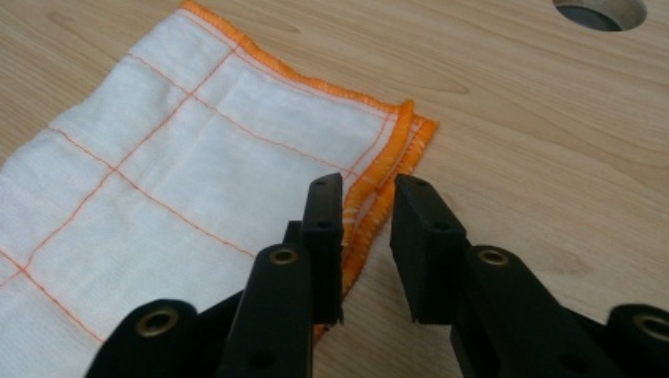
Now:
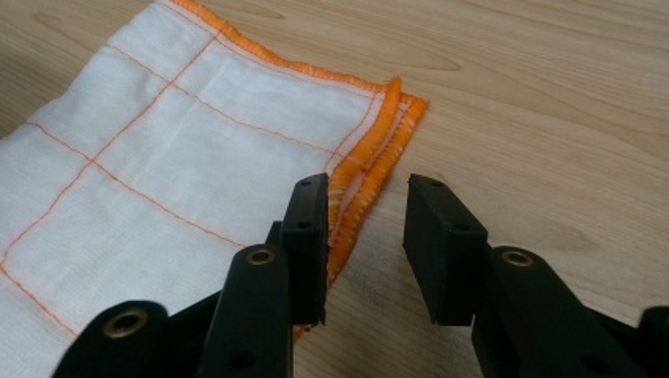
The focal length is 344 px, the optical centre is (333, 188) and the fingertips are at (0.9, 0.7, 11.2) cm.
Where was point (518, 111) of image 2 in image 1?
[522, 136]
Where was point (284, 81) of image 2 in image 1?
[301, 97]
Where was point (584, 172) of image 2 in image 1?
[582, 199]
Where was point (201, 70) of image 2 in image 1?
[220, 82]
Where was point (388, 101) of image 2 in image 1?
[401, 123]
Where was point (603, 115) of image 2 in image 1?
[601, 145]
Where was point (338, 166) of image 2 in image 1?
[353, 185]
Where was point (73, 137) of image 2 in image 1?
[96, 146]
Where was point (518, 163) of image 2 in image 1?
[521, 187]
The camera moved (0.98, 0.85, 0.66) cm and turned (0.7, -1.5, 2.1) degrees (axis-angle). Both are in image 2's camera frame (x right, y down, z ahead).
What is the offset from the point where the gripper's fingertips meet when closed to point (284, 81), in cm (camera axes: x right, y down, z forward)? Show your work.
Match in image 1: (301, 97)
Lens distortion: small
With the camera's turn undone = (301, 97) rotated by (-0.7, 1.5, -2.1) degrees = (307, 103)
Parallax in x = 307 - 284 = 23 px
Pixels from centre = 307 - 333 = -26 px
Depth = (focal length × move right - pixels from centre × move ahead) / parallax = (344 × 0.98 - (-26) × 0.66) / 23 = (337.12 - (-17.16)) / 23 = 354.28 / 23 = 15.4 cm
Right of the camera = (x - centre x) × depth / focal length = (284 - 333) × 15.4 / 344 = -2.2 cm
Down from the camera = (y - centre y) × depth / focal length = (81 - 188) × 15.4 / 344 = -4.8 cm
From the fingertips = (right, down, depth) - fingertips = (-2.2, -4.8, 15.4) - (0.9, 0.7, 11.2) = (-3.1, -5.5, 4.2) cm
Between the fingers? no
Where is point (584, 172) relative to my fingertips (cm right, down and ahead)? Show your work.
Match in image 1: (582, 199)
Lens distortion: small
With the camera's turn undone = (582, 199) rotated by (-0.7, 1.5, -2.1) degrees = (596, 194)
Parallax in y = 194 - 172 = 22 px
Pixels from centre = 194 - 188 = 6 px
Depth = (focal length × move down - pixels from centre × move ahead) / parallax = (344 × 0.85 - 6 × 0.66) / 22 = (292.4 - 3.96) / 22 = 288.44 / 22 = 13.1 cm
Right of the camera = (x - centre x) × depth / focal length = (584 - 333) × 13.1 / 344 = 9.6 cm
Down from the camera = (y - centre y) × depth / focal length = (172 - 188) × 13.1 / 344 = -0.6 cm
From the fingertips = (right, down, depth) - fingertips = (9.6, -0.6, 13.1) - (0.9, 0.7, 11.2) = (8.7, -1.3, 1.9) cm
Between the fingers? no
